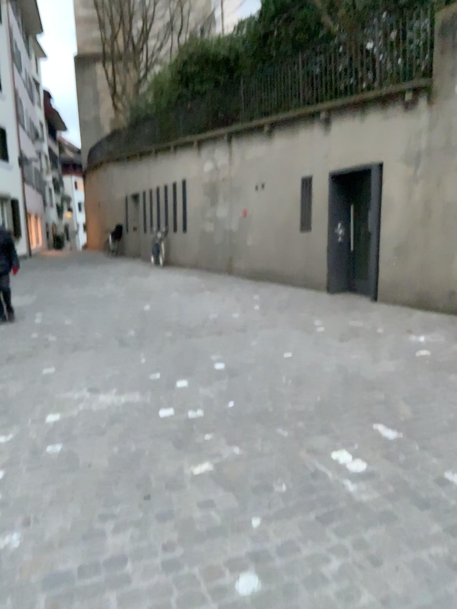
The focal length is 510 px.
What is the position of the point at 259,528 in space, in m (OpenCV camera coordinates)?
(0.13, 0.96, 2.12)

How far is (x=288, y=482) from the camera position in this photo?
2.48m

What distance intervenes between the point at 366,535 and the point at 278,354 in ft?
9.08

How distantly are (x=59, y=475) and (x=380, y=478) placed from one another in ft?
5.49

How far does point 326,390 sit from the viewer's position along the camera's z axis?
380cm

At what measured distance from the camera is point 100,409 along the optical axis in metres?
3.71

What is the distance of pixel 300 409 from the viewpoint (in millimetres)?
3457

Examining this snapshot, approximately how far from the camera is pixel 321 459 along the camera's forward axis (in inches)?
106

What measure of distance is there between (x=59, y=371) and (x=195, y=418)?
6.29ft

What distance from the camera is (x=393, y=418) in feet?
10.4

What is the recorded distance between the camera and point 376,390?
3.72 m

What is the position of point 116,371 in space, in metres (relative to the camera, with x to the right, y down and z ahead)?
(-1.01, 0.67, 4.64)

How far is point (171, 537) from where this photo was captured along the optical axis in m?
2.09

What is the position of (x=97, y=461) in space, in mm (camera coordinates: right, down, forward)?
(-735, 927, 2877)

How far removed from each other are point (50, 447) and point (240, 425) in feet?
3.89

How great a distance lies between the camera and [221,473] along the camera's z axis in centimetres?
263

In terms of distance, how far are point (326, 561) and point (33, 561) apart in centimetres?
114
